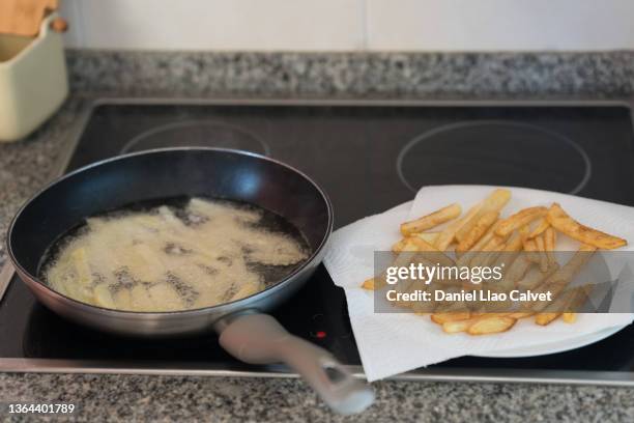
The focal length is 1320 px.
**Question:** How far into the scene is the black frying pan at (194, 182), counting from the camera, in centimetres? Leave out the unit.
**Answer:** 133.4

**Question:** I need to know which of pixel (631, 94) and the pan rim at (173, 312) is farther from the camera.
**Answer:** pixel (631, 94)

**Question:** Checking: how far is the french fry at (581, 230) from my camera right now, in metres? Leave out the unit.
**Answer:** 1.167

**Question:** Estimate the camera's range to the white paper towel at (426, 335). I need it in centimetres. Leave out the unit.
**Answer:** 108.8

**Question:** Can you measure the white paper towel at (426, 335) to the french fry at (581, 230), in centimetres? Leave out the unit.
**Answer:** 18.4

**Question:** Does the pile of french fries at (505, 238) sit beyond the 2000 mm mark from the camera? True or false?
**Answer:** false

